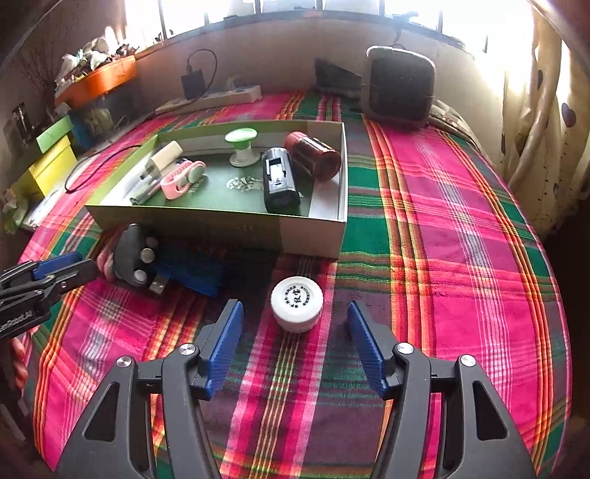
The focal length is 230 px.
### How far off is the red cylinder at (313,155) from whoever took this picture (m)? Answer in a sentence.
In camera coordinates, the red cylinder at (313,155) has a depth of 0.179 metres.

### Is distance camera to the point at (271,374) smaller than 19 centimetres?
Yes.

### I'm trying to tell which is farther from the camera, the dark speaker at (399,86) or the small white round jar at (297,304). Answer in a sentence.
When the dark speaker at (399,86) and the small white round jar at (297,304) are compared by camera distance, the farther is the dark speaker.

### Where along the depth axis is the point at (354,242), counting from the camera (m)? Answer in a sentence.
The estimated depth of the point at (354,242) from the camera is 0.158 metres.

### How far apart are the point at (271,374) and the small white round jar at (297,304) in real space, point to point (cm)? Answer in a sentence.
The segment joining the point at (271,374) and the small white round jar at (297,304) has a length of 4.1 centimetres.

